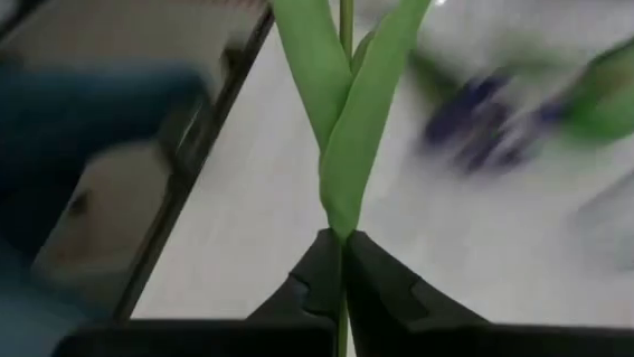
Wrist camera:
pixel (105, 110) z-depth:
42.0 cm.
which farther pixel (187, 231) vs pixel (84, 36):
Pixel (84, 36).
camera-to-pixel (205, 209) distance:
31.0 cm.
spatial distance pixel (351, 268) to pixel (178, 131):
26.2 cm.
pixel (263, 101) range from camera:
38.3 cm.
